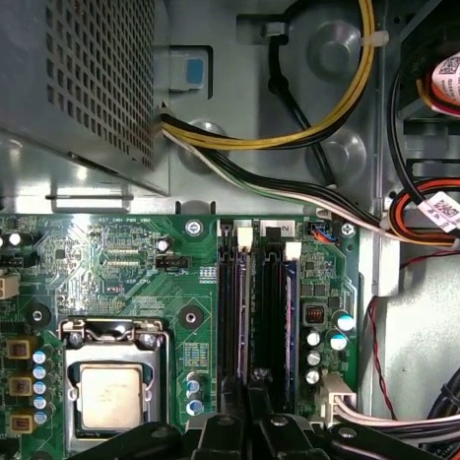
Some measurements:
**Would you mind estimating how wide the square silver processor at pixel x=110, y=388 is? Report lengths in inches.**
roughly 1.2 in

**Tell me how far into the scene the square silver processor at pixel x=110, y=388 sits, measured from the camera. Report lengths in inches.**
roughly 7.3 in

